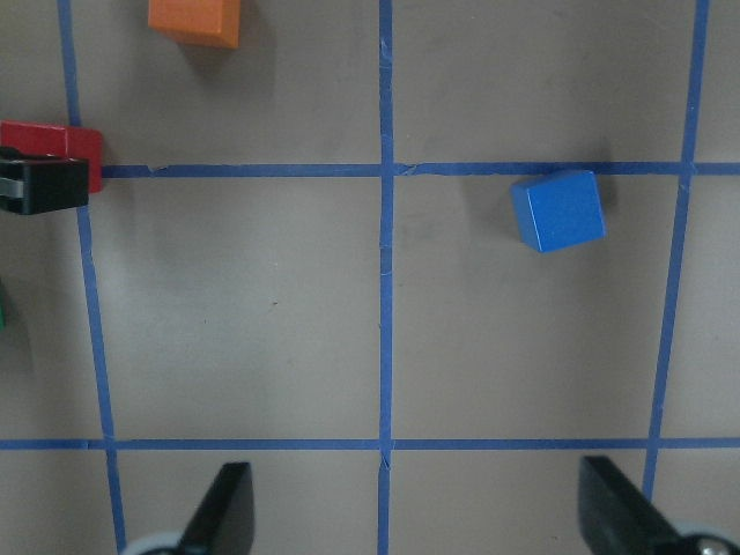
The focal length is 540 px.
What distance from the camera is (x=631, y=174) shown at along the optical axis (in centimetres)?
42.8

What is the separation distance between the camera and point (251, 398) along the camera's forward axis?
18.51 inches

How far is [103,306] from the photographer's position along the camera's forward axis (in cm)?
45.2

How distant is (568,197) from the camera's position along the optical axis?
0.381m

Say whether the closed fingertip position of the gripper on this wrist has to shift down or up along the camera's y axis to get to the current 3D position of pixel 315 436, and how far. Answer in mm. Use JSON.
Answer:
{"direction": "down", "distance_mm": 82}

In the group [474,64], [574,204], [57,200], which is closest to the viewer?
[57,200]

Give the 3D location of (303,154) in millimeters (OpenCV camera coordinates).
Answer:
(-54, -99, 426)

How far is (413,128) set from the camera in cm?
42.1

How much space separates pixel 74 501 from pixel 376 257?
0.355 meters

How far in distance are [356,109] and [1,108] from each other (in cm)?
27.9

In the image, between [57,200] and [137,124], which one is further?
[137,124]

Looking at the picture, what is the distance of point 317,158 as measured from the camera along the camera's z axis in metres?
0.427

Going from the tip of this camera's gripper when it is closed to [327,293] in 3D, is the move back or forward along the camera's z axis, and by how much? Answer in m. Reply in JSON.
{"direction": "forward", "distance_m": 0.290}

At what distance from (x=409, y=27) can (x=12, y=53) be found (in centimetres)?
30.7

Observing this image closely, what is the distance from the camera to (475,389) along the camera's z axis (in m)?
0.468

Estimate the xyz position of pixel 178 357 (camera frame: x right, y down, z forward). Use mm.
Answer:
(-166, 68, 462)

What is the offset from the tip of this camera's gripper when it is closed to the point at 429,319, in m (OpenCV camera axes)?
(0.037, -0.024, 0.294)

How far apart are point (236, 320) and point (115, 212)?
0.132m

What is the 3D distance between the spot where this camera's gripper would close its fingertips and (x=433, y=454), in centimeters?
33.9

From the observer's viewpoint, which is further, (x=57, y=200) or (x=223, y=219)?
(x=223, y=219)

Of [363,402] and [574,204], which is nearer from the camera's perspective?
[574,204]

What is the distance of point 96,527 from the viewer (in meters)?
0.492

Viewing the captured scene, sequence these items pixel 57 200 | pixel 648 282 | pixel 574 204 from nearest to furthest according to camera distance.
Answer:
pixel 57 200, pixel 574 204, pixel 648 282

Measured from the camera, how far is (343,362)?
0.463 metres

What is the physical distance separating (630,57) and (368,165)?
0.711 feet

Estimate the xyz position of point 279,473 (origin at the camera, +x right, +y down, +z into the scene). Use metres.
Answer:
(-0.083, 0.176, 0.486)

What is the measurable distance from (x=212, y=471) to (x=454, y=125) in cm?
36.6
